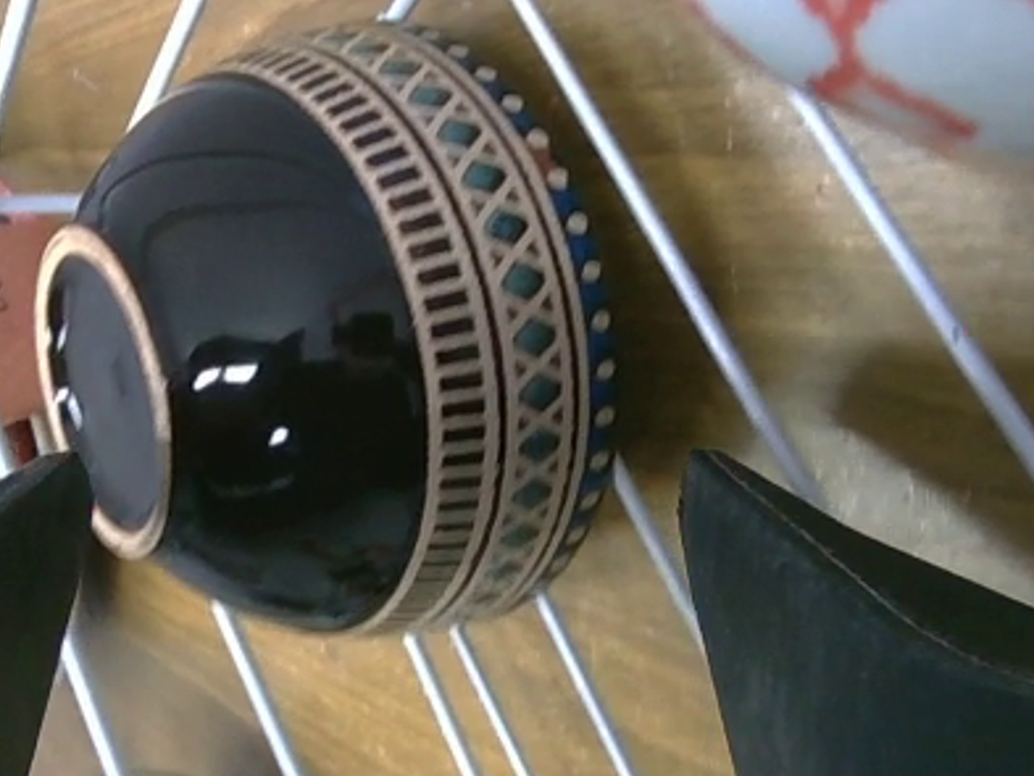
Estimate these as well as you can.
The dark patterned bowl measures 9.4cm across.
